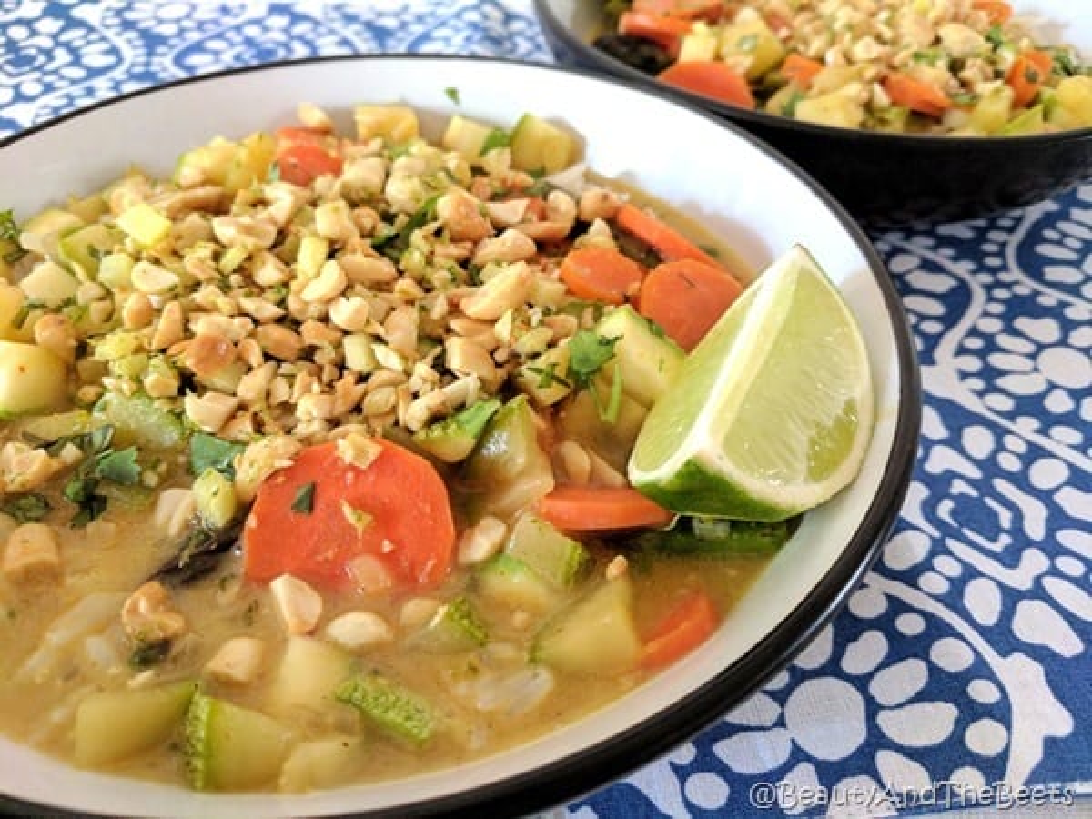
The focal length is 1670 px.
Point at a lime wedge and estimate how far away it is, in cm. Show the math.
Position in the image: (763, 403)
Edge pixels: (687, 512), (839, 293)
Apparent size = √((839 - 687)² + (512 - 293)²) = 267 px
Actual size ≈ 4.2 cm
Depth = focal length × actual size / apparent size = 1670 × 4.2 / 267 = 26.3 cm
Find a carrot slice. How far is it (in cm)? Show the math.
Position in the image: (352, 519)
Edge pixels: (244, 526), (450, 514)
Apparent size = √((450 - 244)² + (526 - 514)²) = 206 px
Actual size ≈ 3.3 cm
Depth = focal length × actual size / apparent size = 1670 × 3.3 / 206 = 26.8 cm
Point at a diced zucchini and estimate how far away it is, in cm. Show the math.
Position in the image: (510, 461)
Edge pixels: (503, 515), (517, 395)
Apparent size = √((517 - 503)² + (515 - 395)²) = 121 px
Actual size ≈ 2.0 cm
Depth = focal length × actual size / apparent size = 1670 × 2.0 / 121 = 27.6 cm
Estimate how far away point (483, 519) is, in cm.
27.5
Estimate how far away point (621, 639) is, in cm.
25.6
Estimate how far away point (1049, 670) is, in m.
0.27
